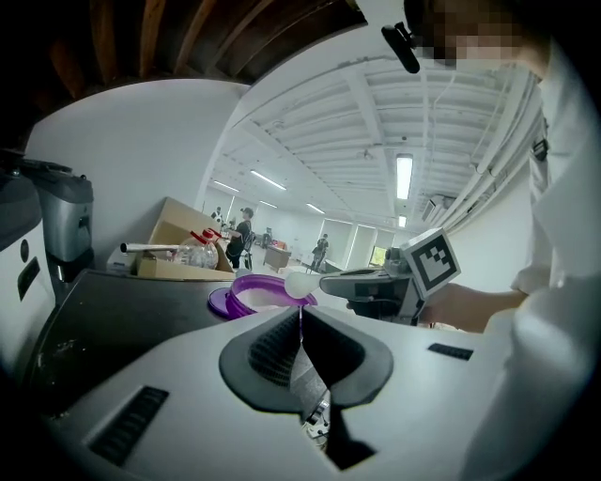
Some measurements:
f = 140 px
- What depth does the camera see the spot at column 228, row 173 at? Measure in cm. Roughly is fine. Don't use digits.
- three hundred ninety-five centimetres
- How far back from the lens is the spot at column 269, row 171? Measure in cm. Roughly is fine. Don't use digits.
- three hundred sixty-one centimetres
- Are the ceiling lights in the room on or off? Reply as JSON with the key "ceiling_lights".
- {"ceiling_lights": "on"}
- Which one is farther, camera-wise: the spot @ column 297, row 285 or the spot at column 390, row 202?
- the spot at column 390, row 202
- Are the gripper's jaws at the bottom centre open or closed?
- Closed or nearly closed
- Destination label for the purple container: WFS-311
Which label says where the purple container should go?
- The purple container should go to WFS-311.
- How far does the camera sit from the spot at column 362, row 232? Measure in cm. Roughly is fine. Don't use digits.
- four hundred twenty-seven centimetres
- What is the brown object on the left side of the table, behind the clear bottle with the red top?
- It is an open cardboard box.
